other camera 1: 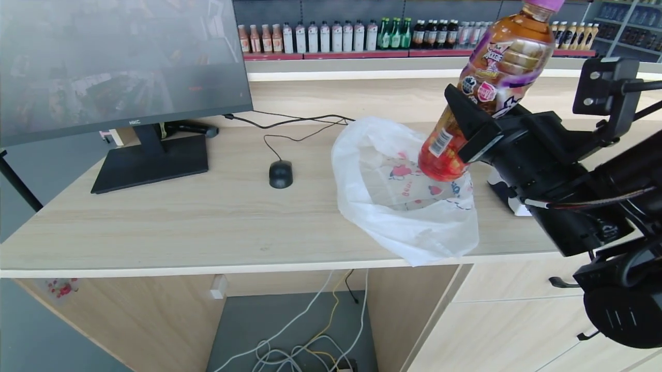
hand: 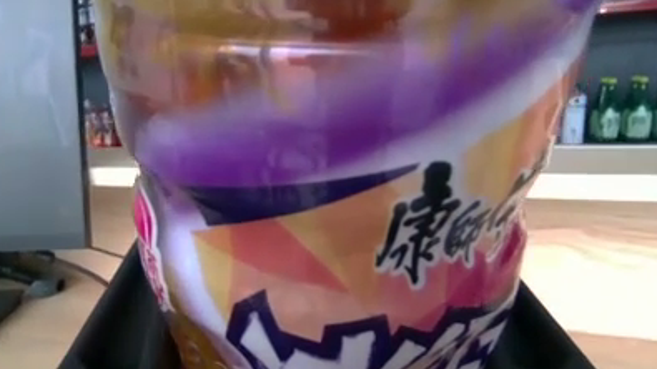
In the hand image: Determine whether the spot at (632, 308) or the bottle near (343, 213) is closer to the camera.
The bottle near (343, 213).

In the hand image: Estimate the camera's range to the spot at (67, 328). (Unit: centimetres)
54.7 cm.

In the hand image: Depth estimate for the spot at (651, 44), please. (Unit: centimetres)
192.5 cm.

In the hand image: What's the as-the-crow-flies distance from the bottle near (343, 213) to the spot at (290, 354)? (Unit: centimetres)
2.1 cm.

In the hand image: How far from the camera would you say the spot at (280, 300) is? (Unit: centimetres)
6.6 cm.

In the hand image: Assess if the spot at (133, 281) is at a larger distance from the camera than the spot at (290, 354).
Yes.

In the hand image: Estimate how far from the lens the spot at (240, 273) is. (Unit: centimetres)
6.6 cm.

